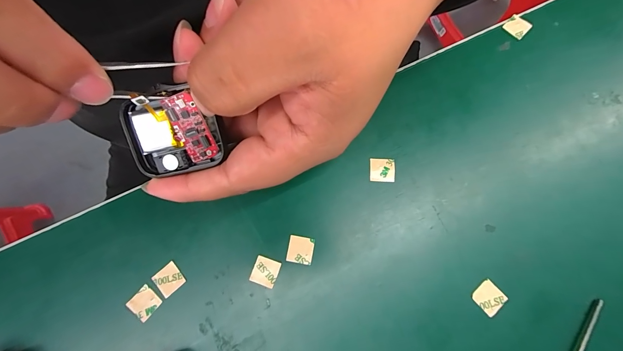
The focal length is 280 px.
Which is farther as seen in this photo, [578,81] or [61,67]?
[578,81]

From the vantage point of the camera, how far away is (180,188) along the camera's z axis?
126mm

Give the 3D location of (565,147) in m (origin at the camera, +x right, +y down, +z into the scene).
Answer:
(0.168, -0.019, 0.186)

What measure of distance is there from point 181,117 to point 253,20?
6.1 cm

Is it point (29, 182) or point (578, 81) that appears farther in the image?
point (29, 182)

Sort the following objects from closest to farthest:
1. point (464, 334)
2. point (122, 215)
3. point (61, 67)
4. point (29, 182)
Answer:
point (61, 67), point (464, 334), point (122, 215), point (29, 182)

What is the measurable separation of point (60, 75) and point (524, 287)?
24.1cm

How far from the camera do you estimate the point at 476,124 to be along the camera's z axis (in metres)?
0.190

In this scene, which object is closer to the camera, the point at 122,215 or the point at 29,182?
the point at 122,215

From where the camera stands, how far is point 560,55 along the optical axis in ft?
0.645

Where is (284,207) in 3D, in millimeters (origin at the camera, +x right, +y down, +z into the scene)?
(-17, 20, 181)

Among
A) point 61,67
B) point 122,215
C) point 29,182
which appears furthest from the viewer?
point 29,182

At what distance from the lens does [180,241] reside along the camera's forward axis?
0.178m

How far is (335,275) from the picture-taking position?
171mm

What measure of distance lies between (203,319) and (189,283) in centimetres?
2.2

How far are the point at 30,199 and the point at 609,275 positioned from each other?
132.1 cm

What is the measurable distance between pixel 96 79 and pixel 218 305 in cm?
13.1

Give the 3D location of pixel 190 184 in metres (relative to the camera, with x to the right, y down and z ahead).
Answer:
(-0.053, 0.004, 0.125)

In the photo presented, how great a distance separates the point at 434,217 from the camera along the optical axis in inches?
7.00

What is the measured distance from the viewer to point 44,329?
6.62 inches

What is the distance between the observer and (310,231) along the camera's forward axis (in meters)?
0.177

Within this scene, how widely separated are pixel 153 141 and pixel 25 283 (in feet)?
0.458

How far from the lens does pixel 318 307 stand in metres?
0.167
